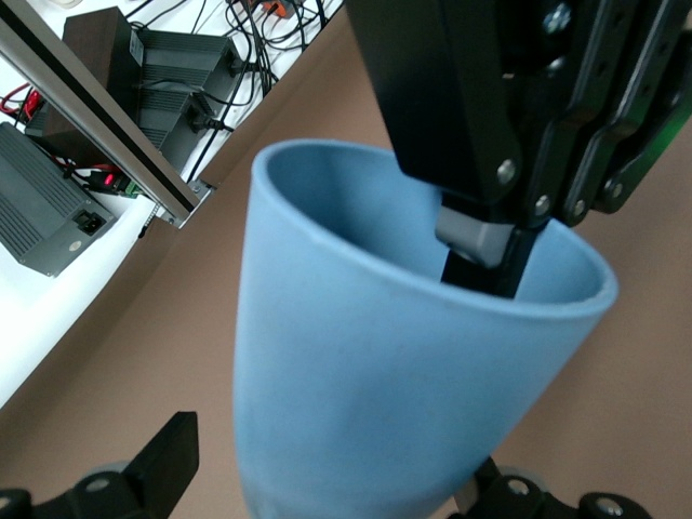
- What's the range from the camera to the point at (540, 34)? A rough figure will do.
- 10 cm
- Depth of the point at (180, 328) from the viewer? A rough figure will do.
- 52 cm
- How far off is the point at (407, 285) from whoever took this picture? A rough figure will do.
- 7 cm
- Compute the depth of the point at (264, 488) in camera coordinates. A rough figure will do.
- 12 cm
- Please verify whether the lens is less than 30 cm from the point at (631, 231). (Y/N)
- N
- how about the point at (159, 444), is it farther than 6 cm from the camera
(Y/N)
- Y
